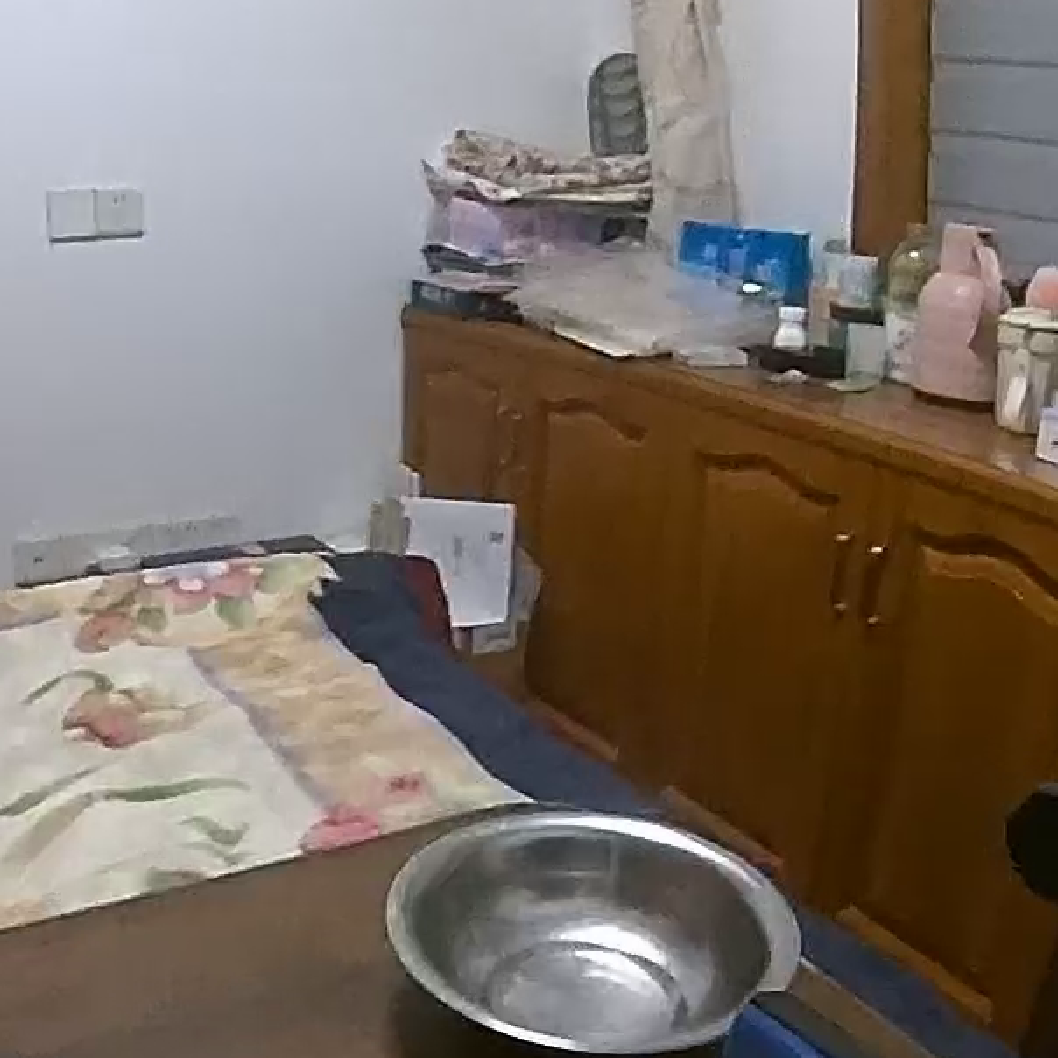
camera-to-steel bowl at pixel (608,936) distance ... 459 millimetres
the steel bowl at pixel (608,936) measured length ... 133 millimetres
